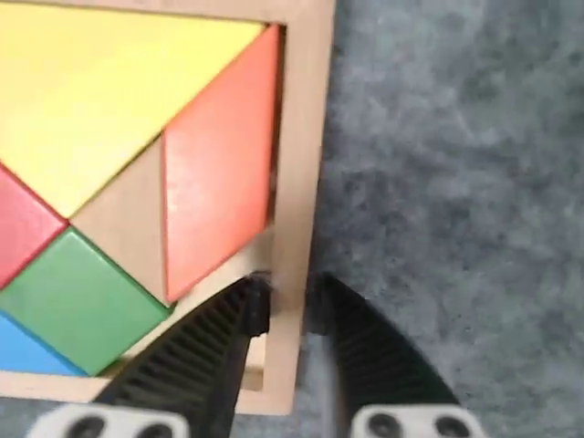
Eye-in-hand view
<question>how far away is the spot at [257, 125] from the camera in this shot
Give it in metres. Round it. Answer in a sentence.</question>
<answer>From the lens, the spot at [257, 125] is about 0.10 meters away.</answer>
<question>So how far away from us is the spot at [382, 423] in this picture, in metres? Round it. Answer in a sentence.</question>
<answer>From where the picture was taken, the spot at [382, 423] is about 0.07 meters away.</answer>
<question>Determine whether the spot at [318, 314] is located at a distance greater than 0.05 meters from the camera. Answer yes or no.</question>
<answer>Yes.</answer>
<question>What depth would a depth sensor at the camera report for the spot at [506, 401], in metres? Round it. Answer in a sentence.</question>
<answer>The spot at [506, 401] has a depth from the camera of 0.14 meters.</answer>
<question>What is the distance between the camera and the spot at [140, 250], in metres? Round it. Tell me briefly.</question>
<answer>The spot at [140, 250] is at a depth of 0.12 meters.</answer>
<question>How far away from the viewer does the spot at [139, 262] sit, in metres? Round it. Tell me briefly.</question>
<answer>The spot at [139, 262] is at a depth of 0.12 meters.</answer>
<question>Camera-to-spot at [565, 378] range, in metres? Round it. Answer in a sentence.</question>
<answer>The picture puts the spot at [565, 378] at a depth of 0.13 meters.</answer>
